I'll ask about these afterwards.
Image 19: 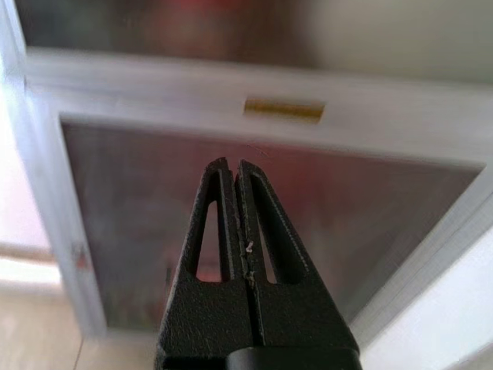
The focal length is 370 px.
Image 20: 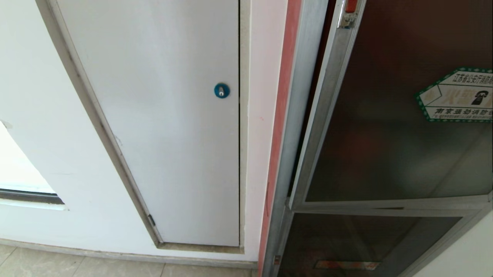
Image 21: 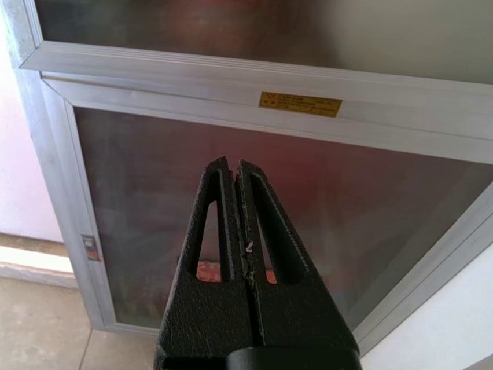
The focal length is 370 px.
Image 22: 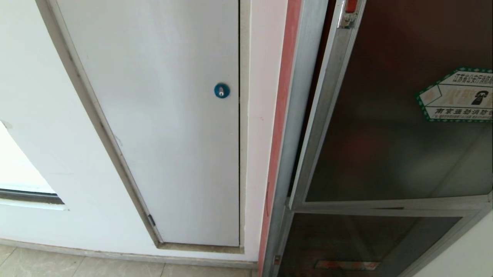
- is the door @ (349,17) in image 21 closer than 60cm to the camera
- yes
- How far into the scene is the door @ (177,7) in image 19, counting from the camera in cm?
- about 35.8cm
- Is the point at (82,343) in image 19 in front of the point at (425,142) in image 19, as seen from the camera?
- no
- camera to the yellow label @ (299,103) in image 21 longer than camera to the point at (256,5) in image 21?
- yes
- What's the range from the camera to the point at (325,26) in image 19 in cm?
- about 37.3cm
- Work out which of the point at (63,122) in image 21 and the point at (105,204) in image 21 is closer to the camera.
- the point at (63,122) in image 21
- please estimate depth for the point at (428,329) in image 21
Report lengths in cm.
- about 70.2cm
